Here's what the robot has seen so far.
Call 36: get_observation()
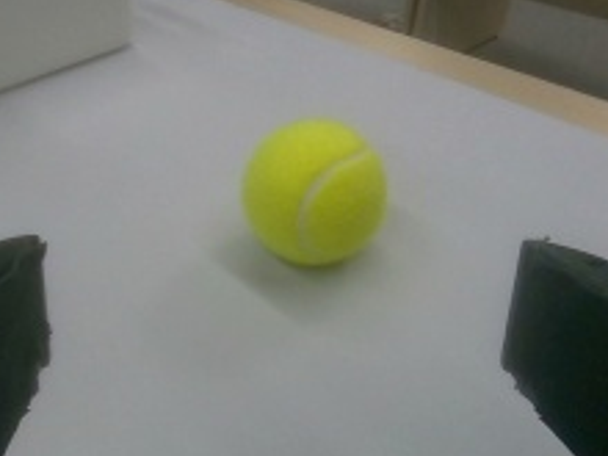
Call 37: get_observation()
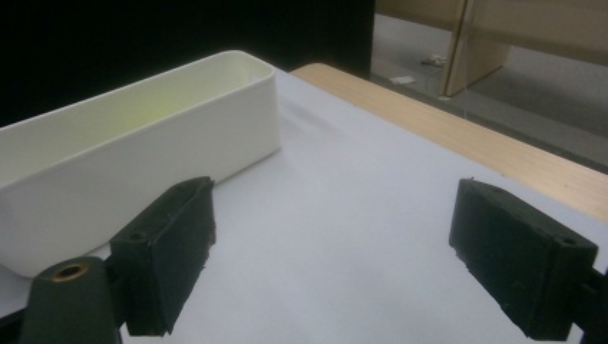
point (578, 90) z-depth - 167.9 cm.
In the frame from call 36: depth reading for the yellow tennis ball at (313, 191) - 25.8 cm.
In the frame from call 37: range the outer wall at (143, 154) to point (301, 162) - 16.0 cm.
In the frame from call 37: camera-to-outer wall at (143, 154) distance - 25.9 cm.
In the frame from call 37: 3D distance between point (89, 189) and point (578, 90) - 224.1 cm.
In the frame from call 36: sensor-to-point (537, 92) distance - 50.6 cm.
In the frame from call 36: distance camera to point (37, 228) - 30.4 cm.
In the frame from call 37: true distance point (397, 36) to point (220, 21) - 175.7 cm.
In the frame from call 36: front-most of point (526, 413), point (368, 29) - Point (526, 413).
